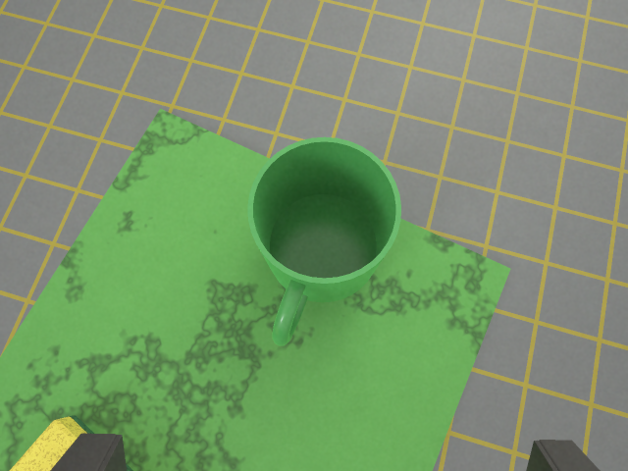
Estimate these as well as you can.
[request] am I lined up on the mug at pixel x=322, y=222 to within 2.7 cm
Return a boolean.
[reply] True
[request] Quick one: lateral offset from the jaws to the surface at x=94, y=410, in cm? A rough figure will do.
[reply] Left: 15 cm
[request] How far in front of the end effector tip, along its axis, is the surface at x=94, y=410, in cm? A rough figure will do.
[reply] 17 cm
